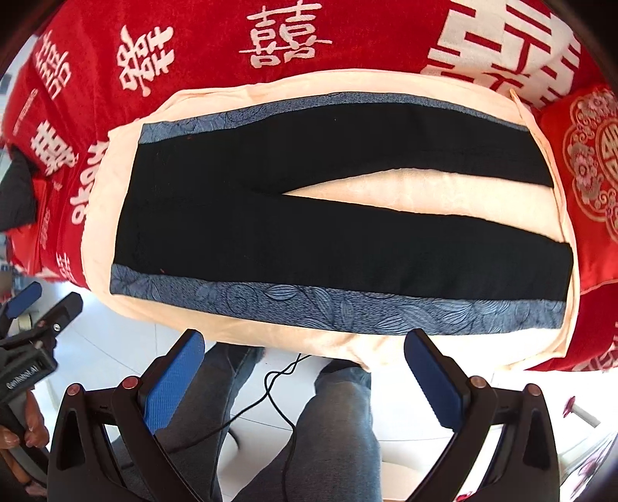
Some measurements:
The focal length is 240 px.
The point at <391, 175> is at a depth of 29.7 centimetres.
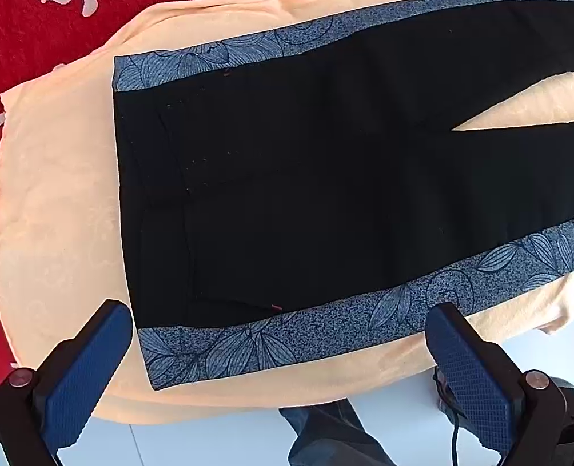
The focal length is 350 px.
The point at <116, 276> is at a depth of 34.8 centimetres.
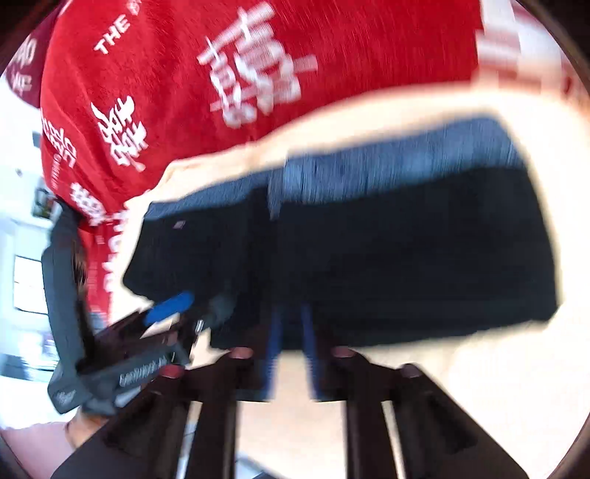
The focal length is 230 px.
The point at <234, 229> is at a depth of 26.6 centimetres.
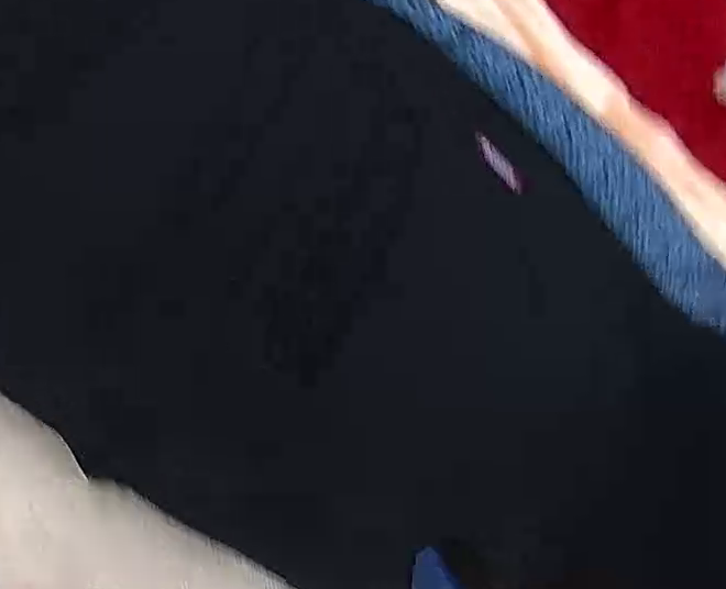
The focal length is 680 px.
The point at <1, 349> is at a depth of 12.6 centimetres.
